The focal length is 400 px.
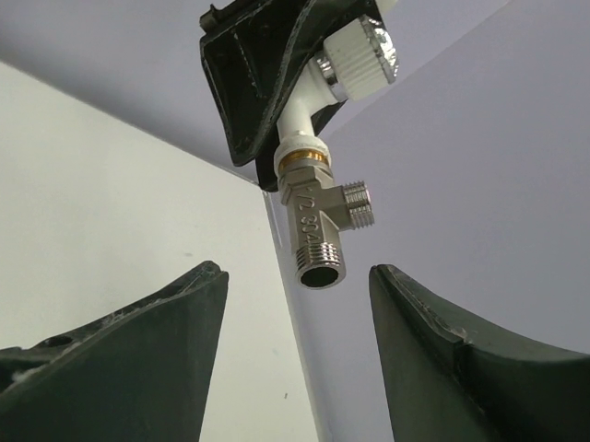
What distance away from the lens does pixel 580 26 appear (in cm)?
68.5

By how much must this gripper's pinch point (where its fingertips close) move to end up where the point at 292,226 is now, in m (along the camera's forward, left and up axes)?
(0.015, 0.002, 0.016)

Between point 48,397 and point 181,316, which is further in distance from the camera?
point 181,316

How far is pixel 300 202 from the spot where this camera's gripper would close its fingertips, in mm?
31

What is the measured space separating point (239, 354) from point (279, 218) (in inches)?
16.79

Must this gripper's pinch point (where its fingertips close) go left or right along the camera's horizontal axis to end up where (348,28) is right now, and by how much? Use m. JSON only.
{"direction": "right", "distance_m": 0.025}

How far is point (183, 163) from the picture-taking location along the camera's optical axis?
871 mm

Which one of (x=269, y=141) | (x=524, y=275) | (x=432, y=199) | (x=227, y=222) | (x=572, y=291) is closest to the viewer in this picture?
(x=269, y=141)

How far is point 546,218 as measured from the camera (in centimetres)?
64.9

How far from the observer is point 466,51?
0.82m

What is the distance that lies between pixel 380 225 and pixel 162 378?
0.80 meters

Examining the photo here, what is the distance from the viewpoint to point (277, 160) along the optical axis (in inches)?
7.42

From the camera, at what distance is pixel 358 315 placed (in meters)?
0.83

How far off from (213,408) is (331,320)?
1.097ft

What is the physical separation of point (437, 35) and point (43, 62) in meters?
0.75

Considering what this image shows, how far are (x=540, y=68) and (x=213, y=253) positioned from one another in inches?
28.00

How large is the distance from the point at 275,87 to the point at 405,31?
70.4 centimetres

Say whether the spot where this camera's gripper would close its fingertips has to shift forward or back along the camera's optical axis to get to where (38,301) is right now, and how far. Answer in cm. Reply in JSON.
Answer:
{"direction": "forward", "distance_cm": 35.8}

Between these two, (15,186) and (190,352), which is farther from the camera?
(15,186)

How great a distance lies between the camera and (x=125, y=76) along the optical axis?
2.473ft

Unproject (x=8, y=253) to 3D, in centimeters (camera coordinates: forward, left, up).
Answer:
(50.7, 36.3, -4.1)

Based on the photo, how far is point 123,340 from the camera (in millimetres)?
76

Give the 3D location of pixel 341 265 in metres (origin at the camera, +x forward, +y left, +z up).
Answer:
(0.152, -0.018, -0.017)

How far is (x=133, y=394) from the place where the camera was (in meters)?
0.07

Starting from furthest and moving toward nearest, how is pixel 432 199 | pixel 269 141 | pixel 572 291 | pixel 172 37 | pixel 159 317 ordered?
pixel 432 199, pixel 172 37, pixel 572 291, pixel 269 141, pixel 159 317

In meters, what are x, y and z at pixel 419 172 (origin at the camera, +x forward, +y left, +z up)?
(0.824, -0.261, 0.101)

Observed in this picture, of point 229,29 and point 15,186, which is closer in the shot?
point 229,29
